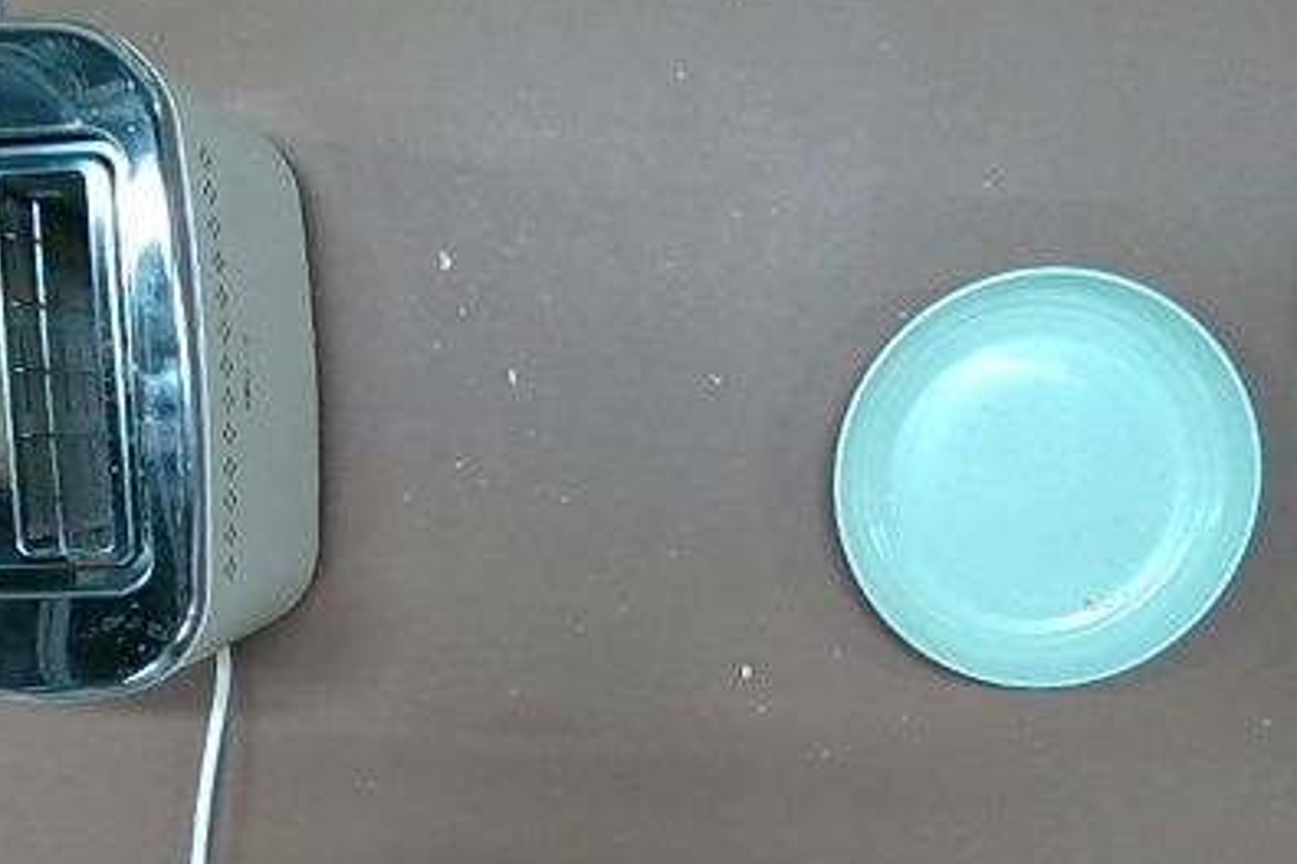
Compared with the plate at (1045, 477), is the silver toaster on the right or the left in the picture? left
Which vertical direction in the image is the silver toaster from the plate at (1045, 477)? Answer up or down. up
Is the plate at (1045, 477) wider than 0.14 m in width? yep
